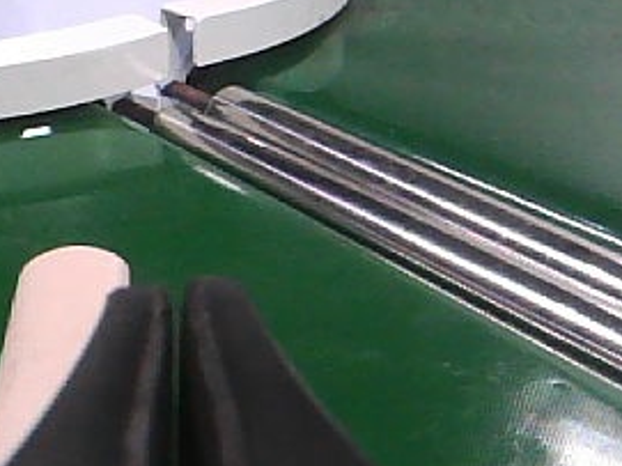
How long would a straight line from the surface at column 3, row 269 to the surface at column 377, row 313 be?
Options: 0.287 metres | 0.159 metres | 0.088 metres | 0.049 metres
0.159 metres

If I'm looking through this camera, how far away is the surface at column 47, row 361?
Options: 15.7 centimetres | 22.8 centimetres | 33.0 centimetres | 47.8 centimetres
33.0 centimetres

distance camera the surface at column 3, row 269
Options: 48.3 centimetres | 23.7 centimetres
48.3 centimetres

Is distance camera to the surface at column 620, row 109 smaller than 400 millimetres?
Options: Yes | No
No

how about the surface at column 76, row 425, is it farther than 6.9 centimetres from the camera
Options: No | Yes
Yes

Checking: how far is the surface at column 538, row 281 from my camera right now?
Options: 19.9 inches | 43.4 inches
19.9 inches

